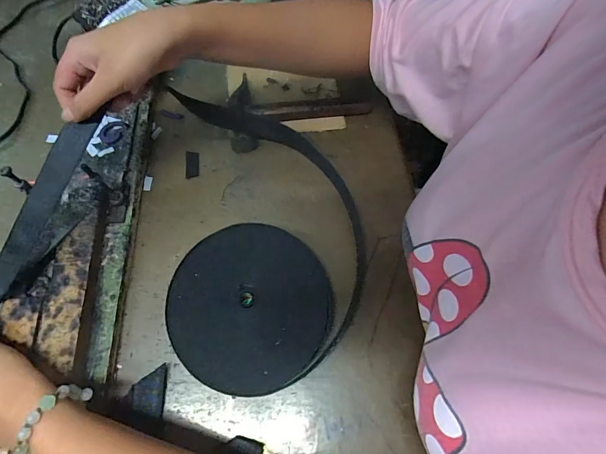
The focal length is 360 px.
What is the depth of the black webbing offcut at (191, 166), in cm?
44.8
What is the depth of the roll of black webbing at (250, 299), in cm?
35.3
